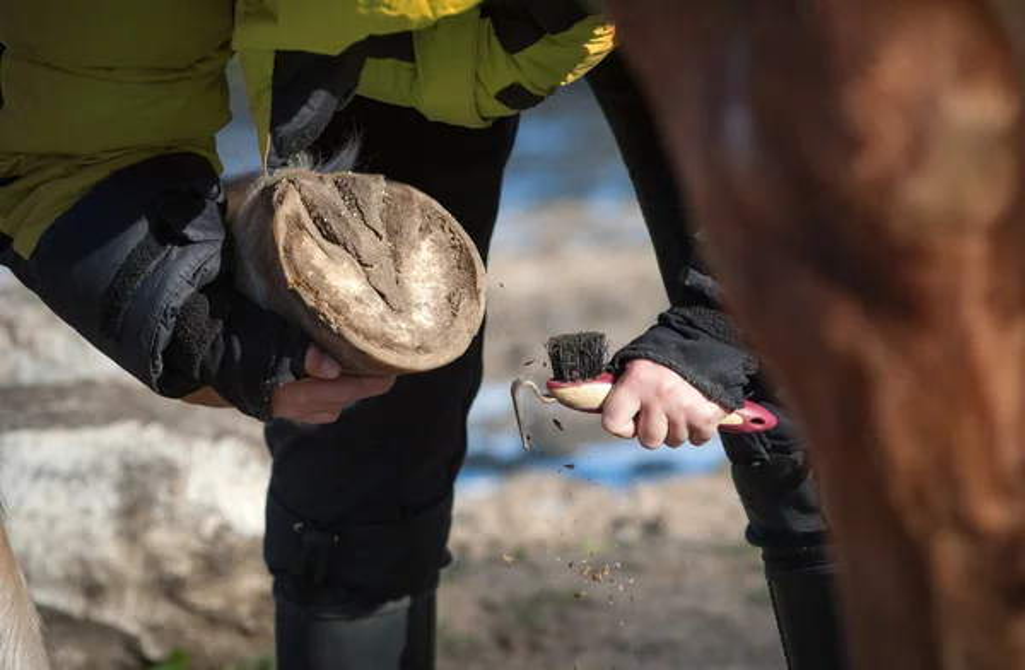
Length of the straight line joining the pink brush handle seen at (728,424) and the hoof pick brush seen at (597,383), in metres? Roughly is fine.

0.10

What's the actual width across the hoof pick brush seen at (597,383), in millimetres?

48

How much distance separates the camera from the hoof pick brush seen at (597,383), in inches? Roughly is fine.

56

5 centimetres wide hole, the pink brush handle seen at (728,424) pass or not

Yes.

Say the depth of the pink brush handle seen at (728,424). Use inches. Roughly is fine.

57

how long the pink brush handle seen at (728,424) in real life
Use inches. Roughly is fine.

6

